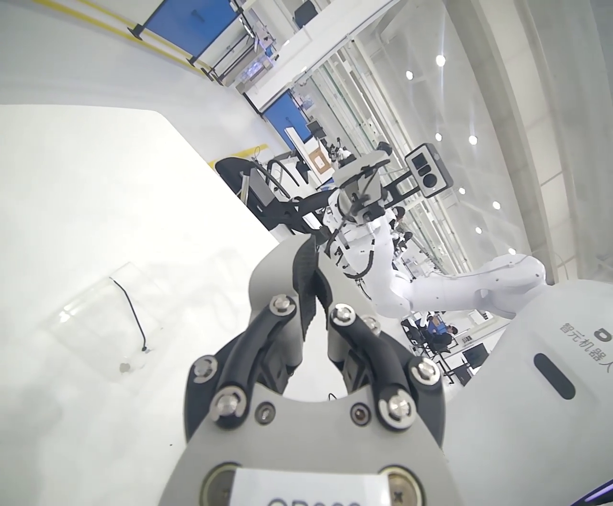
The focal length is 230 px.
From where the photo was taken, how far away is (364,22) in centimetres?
411.3

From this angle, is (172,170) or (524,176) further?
(524,176)

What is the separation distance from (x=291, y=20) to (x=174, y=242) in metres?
6.461

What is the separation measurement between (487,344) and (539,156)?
4387mm

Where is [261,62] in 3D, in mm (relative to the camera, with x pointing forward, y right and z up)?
(4418, -1027, 3813)

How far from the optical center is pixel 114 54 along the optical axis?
170.9cm

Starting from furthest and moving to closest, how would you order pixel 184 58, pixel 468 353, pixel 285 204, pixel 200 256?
pixel 468 353 → pixel 184 58 → pixel 285 204 → pixel 200 256

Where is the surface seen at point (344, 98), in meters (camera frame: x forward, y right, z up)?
(5.626, 0.797, 3.855)

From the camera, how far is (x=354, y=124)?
584.5 centimetres

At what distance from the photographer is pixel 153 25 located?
2274 millimetres

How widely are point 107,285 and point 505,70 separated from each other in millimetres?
6294

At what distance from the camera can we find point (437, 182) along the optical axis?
0.287m

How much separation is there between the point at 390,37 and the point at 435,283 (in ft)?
21.610

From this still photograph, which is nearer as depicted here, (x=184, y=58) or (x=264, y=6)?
(x=184, y=58)

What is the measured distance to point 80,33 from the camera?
1.462 m

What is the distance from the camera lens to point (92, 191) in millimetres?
319

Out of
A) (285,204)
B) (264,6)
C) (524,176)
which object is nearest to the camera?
(285,204)

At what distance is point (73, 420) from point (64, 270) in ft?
0.511

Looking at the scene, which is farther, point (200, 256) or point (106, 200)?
point (200, 256)

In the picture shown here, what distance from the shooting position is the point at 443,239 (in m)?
6.351

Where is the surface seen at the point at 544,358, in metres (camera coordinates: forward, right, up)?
(0.297, 0.329, -0.151)

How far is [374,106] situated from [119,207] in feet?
21.636

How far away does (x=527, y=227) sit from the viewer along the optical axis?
5663mm
